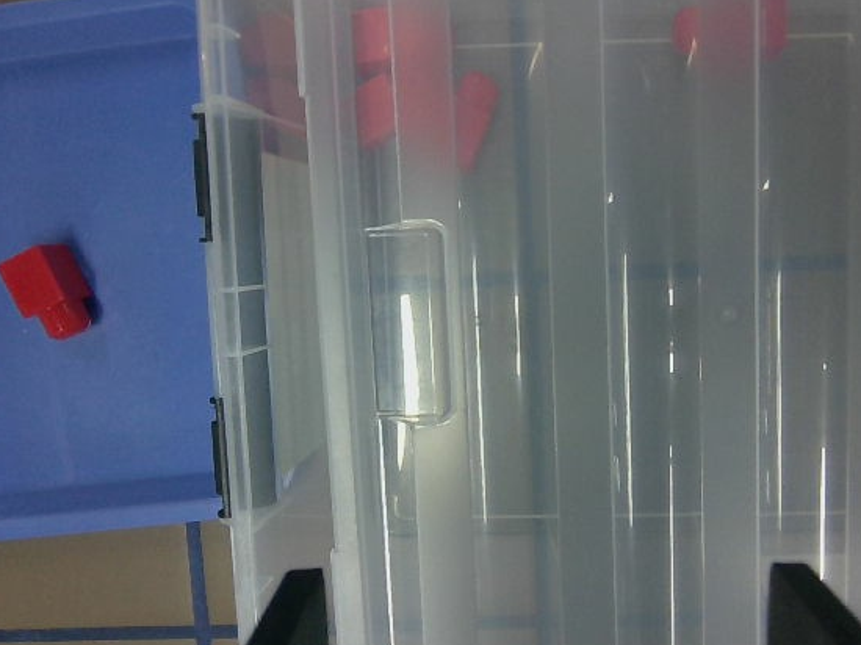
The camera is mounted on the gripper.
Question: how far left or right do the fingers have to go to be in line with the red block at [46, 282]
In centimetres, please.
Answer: left: 28.7 cm

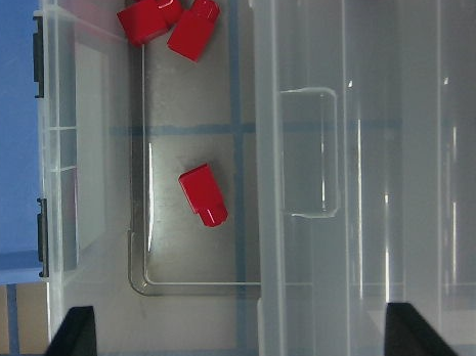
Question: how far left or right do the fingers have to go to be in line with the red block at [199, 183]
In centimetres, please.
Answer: left: 1.6 cm

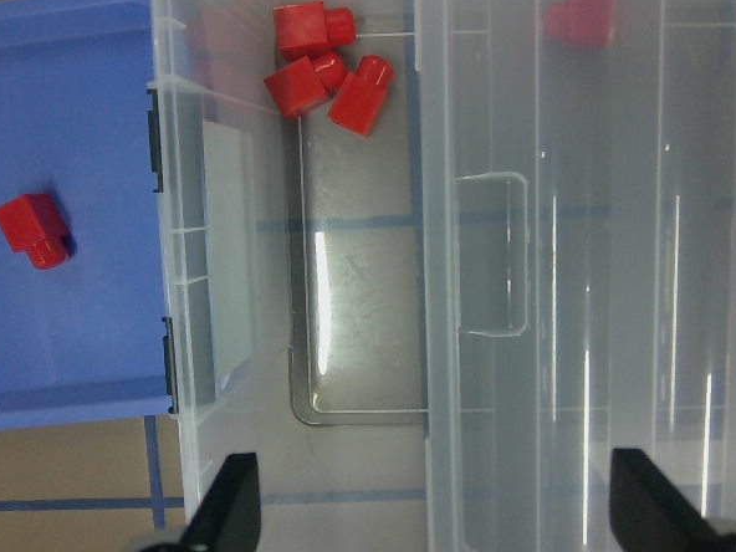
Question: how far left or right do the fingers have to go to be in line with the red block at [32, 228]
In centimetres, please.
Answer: left: 28.9 cm

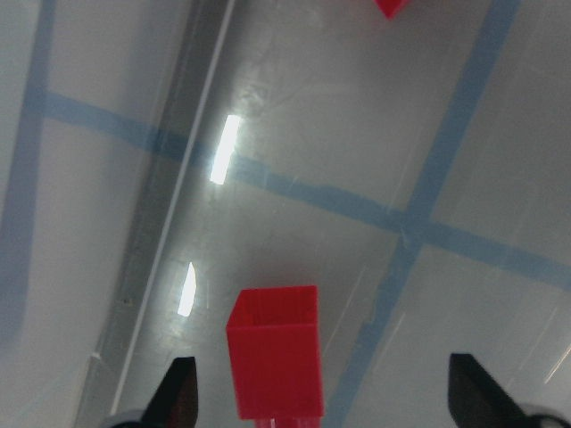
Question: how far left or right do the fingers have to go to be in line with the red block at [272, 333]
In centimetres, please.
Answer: left: 1.7 cm

